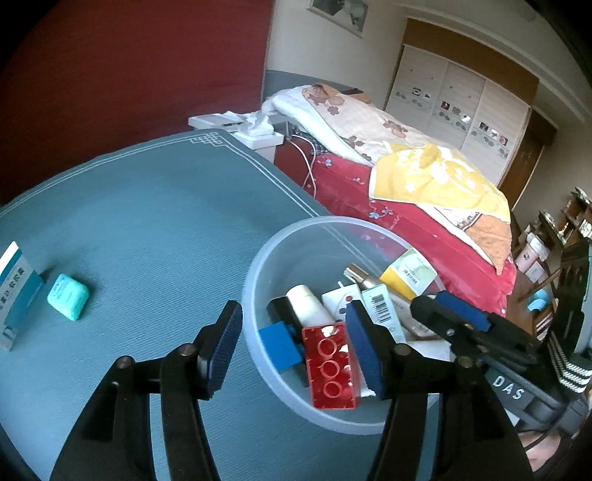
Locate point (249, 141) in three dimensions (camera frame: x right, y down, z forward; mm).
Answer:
(-161, -403, 782)

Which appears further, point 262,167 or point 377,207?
point 377,207

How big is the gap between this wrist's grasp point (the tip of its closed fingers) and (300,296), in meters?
0.056

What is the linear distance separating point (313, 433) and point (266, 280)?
0.461 feet

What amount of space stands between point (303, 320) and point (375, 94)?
12.313 feet

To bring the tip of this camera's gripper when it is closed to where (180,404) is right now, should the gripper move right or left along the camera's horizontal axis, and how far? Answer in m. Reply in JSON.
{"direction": "left", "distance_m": 0.032}

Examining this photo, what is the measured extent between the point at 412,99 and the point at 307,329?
4.227 m

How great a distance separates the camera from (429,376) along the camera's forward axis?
6.1 centimetres

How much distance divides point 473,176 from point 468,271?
0.623 meters

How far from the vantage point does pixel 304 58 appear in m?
1.510

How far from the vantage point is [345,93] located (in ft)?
5.570

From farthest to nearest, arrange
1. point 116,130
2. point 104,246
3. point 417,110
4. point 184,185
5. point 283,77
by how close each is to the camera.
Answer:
1. point 417,110
2. point 283,77
3. point 116,130
4. point 184,185
5. point 104,246

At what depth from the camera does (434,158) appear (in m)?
1.102

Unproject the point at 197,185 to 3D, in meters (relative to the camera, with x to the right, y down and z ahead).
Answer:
(-0.144, -0.095, 0.314)

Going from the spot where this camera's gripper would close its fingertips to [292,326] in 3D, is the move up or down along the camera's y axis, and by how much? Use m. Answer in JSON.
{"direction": "down", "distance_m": 0.024}

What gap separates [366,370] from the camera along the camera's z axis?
79 millimetres

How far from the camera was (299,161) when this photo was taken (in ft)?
3.655

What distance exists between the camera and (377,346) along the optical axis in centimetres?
7.7

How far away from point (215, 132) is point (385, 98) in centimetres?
388.8

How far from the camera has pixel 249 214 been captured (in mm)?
292

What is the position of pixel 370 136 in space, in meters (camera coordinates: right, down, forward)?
(0.485, -0.697, 1.237)

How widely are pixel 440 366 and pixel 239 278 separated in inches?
7.54

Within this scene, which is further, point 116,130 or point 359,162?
point 359,162

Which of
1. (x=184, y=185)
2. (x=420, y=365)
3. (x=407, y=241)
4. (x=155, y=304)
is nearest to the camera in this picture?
(x=420, y=365)

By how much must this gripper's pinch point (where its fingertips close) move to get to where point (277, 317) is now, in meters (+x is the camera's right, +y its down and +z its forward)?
(-0.012, 0.021, 0.047)

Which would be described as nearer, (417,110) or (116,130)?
(116,130)

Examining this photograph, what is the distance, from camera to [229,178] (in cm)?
34.2
